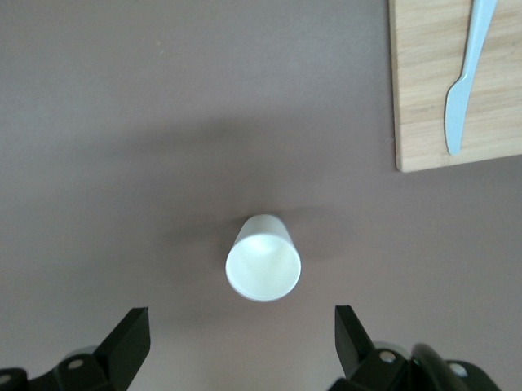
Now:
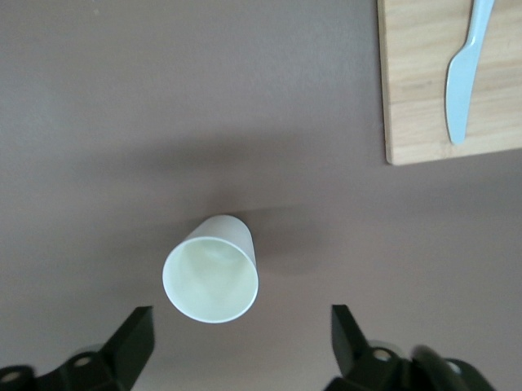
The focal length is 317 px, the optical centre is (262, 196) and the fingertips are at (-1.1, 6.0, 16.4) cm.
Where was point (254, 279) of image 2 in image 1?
[298, 267]
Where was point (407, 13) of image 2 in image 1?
[415, 53]
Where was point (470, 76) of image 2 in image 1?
[464, 102]
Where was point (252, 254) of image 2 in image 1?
[295, 247]
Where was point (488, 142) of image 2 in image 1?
[479, 153]
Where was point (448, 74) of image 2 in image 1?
[446, 100]
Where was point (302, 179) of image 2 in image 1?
[327, 183]
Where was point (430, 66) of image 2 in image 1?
[432, 94]
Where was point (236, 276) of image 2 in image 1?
[283, 264]
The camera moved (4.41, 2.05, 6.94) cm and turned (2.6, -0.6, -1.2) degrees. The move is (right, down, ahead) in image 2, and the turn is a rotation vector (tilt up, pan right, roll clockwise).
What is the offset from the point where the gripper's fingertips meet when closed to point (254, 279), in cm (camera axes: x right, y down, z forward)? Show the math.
Match in image 1: (298, 267)
Lens distortion: small
Without the rotation = (298, 267) rotated by (-2.6, 0.6, 1.2) degrees = (300, 283)
Shift in x = 300 - 254 = 46 px
Pixels from centre = 300 - 262 = 38 px
Depth = (focal length * move right - pixels from centre * move ahead) / shift = (317 * 4.41 - 38 * 6.94) / 46 = (1397.97 - 263.72) / 46 = 1134.25 / 46 = 24.7 cm
Right of the camera = (x - centre x) * depth / focal length = (254 - 262) * 24.7 / 317 = -0.6 cm
Down from the camera = (y - centre y) * depth / focal length = (279 - 196) * 24.7 / 317 = 6.5 cm
Offset = (right, down, depth) - fingertips = (-0.6, 6.5, 24.7) - (-1.1, 6.0, 16.4) = (0.5, 0.5, 8.3) cm
Between the fingers? no
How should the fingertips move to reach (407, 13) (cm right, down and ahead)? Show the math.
Match in image 1: (415, 53)
Lens distortion: small
Without the rotation = (415, 53) rotated by (-2.6, 0.6, 1.2) degrees = (419, 72)
Shift in y = 72 - 13 = 59 px
Pixels from centre = 72 - 196 = -124 px
Depth = (focal length * move down - pixels from centre * move ahead) / shift = (317 * 2.05 - (-124) * 6.94) / 59 = (649.85 - (-860.56)) / 59 = 1510.41 / 59 = 25.6 cm
Right of the camera ~ 11.8 cm
Down from the camera ~ -15.1 cm
Offset = (right, down, depth) - fingertips = (11.8, -15.1, 25.6) - (-1.1, 6.0, 16.4) = (12.9, -21.1, 9.2) cm
Between the fingers? no
